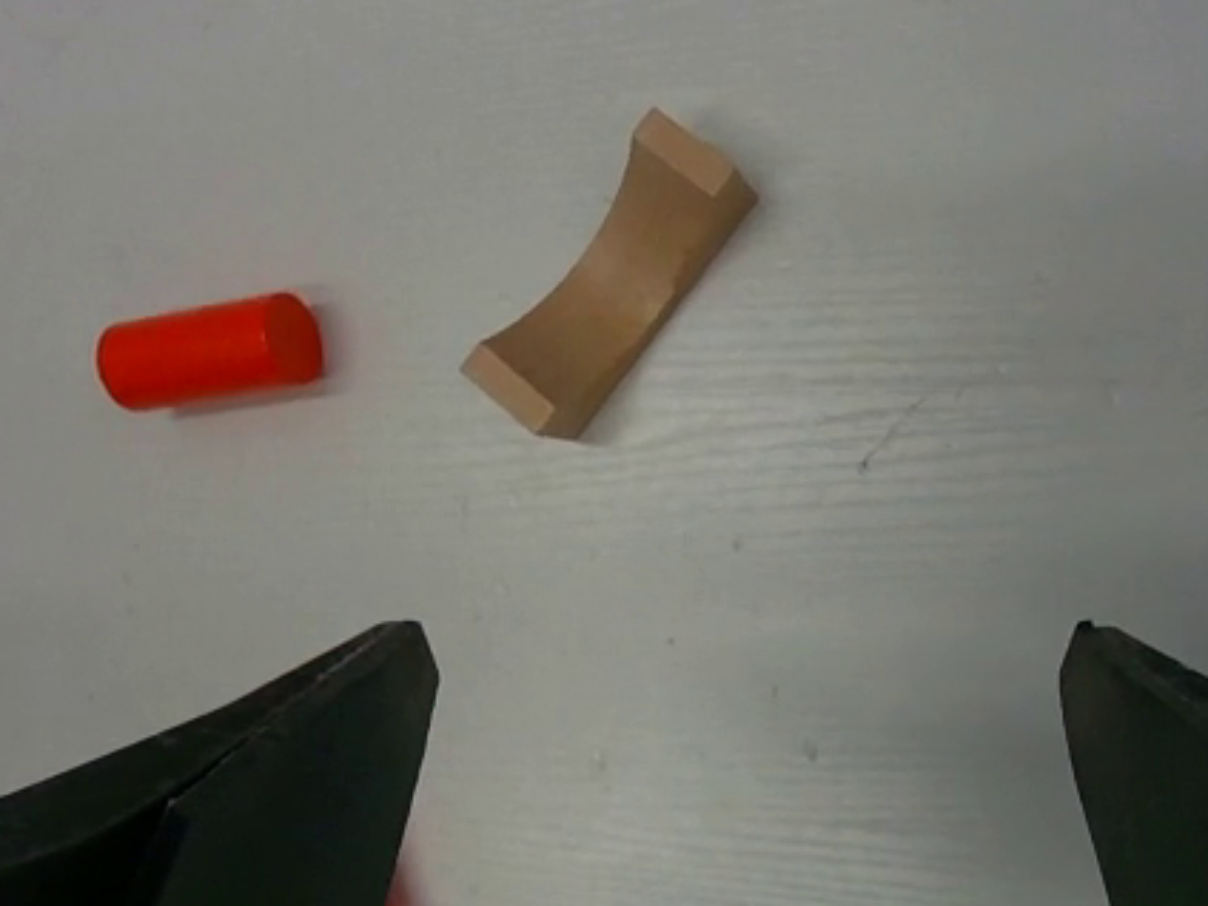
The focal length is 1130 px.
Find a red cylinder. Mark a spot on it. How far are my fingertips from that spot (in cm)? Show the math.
Where the fingertips would meet: at (739, 652), depth ≈ 14.9 cm
Red cylinder: at (252, 343), depth ≈ 27.0 cm
Ahead = object depth - fingertip depth = 27.0 - 14.9 = 12.1 cm
Right of the fingertips ≈ -11.8 cm
Down from the fingertips ≈ -5.7 cm
Total distance = √(ahead² + right² + down²) = √(12.1² + (-11.8)² + (-5.7)²) = 17.8 cm
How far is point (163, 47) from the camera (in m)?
0.304
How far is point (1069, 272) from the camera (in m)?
0.250
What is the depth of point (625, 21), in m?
0.274
